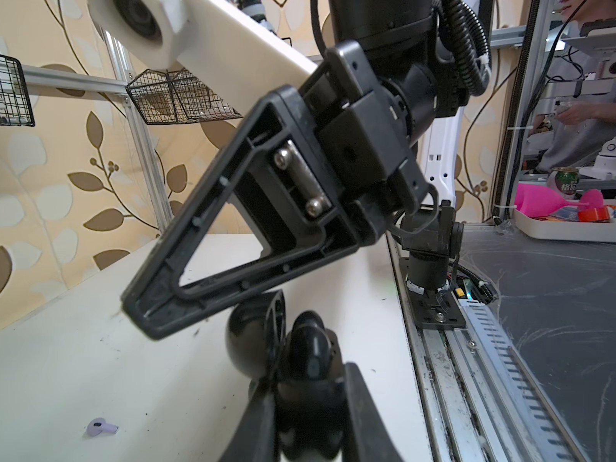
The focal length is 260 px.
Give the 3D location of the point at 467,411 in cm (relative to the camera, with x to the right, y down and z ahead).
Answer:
(16.8, 17.7, 26.8)

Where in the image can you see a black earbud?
[310, 345]

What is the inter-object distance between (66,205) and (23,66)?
26.5 cm

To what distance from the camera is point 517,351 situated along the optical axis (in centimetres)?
32.4

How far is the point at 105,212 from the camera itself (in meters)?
0.70

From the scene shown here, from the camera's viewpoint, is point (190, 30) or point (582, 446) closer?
point (190, 30)

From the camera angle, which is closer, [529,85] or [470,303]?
[470,303]

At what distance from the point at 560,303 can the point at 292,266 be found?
50.1cm

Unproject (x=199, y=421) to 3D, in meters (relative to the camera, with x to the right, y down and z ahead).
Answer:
(-0.120, 0.198, 0.287)

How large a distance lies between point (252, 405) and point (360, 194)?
2.95 inches

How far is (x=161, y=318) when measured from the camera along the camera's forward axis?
0.262ft

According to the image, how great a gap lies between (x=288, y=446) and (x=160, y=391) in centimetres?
34.9

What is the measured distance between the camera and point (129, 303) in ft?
0.25

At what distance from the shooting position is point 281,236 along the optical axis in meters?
0.12

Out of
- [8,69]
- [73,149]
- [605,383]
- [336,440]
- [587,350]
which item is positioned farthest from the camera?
[73,149]

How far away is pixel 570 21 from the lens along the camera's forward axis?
0.52 m

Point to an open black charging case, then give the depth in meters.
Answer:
(303,403), 0.068 meters

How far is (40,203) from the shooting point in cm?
55.7

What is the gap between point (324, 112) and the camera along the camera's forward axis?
0.10 m
